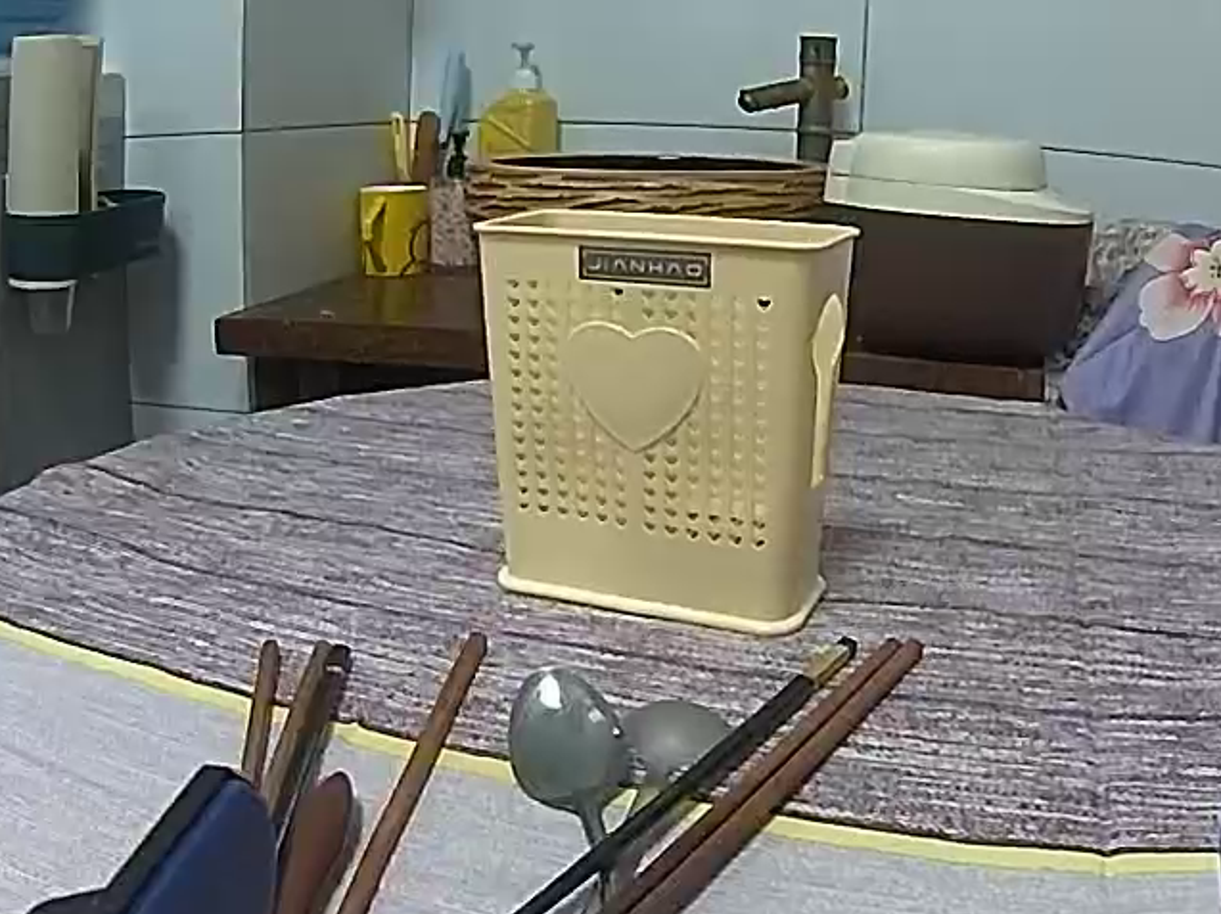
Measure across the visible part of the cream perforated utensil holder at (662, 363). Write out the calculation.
Real size ≈ 13.5 cm
Edges: (495, 409), (830, 431)
Size in pixels = √((830 − 495)² + (431 − 409)²) = 336 px
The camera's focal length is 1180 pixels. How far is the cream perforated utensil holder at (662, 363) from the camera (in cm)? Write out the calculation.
Depth = focal length × real size ÷ size in pixels = 1180 × 13.5 ÷ 336 = 47.4 cm
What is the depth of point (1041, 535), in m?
0.575
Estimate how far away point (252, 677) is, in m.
0.402
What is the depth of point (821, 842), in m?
0.326
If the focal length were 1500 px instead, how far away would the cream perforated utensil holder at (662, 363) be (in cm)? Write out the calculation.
Depth = focal length × real size ÷ size in pixels = 1500 × 13.5 ÷ 336 = 60.3 cm
